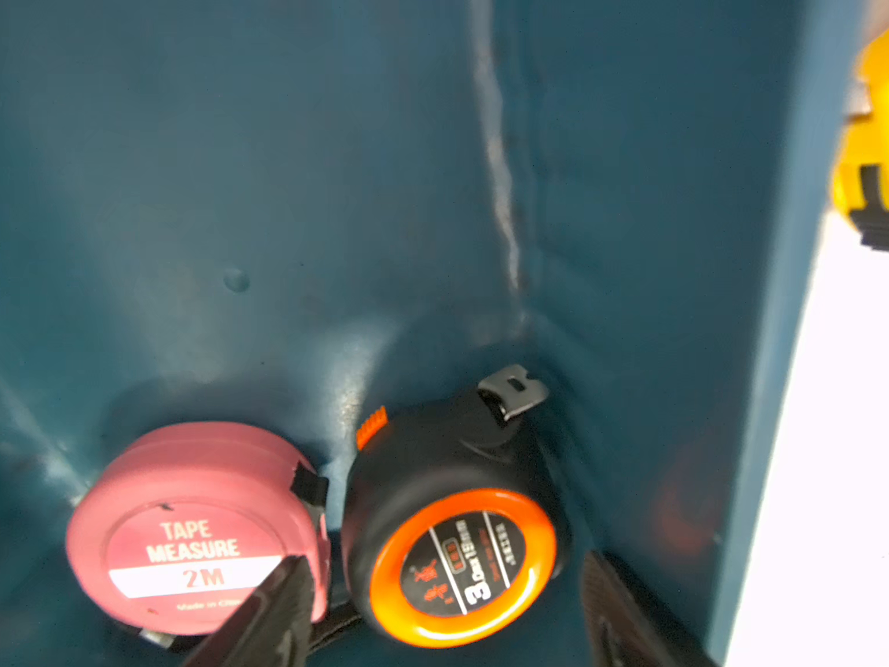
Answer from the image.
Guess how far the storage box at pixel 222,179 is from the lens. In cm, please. 8.2
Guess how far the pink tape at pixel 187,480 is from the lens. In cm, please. 9.0
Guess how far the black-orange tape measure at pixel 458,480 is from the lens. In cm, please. 8.4
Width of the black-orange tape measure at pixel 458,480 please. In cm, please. 4.9
